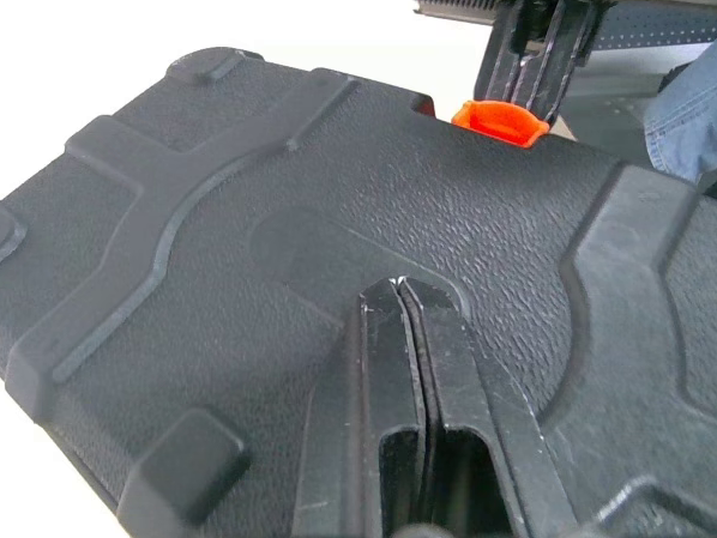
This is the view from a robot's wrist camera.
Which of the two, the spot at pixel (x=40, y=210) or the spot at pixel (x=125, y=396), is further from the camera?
spot at pixel (x=40, y=210)

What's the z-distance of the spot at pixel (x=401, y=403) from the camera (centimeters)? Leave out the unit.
6.2

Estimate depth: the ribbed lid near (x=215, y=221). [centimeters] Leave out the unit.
12.9

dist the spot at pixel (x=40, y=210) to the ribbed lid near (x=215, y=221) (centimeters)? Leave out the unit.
6.0

